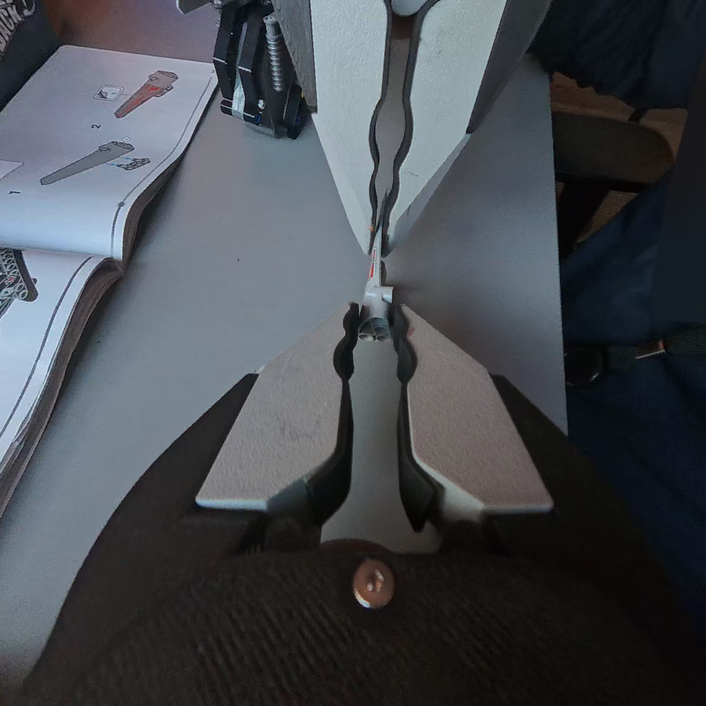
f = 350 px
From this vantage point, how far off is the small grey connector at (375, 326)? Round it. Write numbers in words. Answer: Fourteen centimetres.
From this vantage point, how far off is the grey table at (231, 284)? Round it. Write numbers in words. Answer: Twenty centimetres.
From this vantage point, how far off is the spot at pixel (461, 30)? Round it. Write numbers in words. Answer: Eleven centimetres.
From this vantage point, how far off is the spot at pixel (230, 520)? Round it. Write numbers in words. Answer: Six centimetres.
